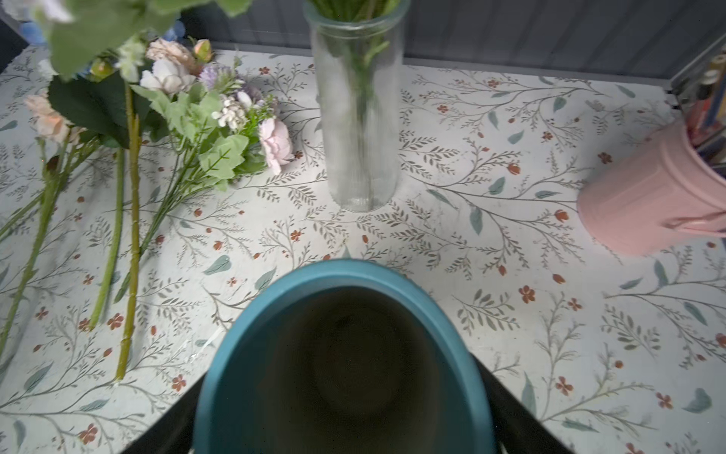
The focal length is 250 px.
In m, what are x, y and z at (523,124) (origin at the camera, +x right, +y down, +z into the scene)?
(0.224, -0.134, 0.365)

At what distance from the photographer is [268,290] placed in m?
0.069

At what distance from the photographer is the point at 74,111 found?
0.288 meters

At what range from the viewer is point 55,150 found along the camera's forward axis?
1.201 ft

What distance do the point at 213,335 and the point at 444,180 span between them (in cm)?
31.9

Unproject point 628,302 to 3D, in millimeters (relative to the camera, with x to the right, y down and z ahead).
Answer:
(272, 73, 277)

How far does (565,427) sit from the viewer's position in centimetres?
23.8

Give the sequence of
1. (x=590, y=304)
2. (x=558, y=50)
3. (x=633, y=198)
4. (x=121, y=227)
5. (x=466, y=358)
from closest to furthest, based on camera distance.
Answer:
(x=466, y=358) → (x=633, y=198) → (x=590, y=304) → (x=121, y=227) → (x=558, y=50)

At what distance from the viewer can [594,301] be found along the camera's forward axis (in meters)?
0.277

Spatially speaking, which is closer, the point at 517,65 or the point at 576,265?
the point at 576,265

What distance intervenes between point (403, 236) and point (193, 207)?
0.896ft

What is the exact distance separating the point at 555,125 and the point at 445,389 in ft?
1.354

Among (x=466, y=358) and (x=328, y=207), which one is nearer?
(x=466, y=358)

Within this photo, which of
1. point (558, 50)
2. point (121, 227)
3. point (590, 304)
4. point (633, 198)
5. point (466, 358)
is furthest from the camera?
point (558, 50)

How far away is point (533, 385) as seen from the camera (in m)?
0.250

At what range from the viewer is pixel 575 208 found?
31.7 centimetres

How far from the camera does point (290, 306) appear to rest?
82 mm

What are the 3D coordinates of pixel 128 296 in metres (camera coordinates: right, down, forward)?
(-0.273, 0.075, 0.283)

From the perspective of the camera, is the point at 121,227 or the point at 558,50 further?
the point at 558,50

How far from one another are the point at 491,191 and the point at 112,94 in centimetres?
52.1

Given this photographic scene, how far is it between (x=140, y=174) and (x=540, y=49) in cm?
61.7

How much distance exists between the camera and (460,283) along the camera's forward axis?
286 mm

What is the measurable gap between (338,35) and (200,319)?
28.8cm
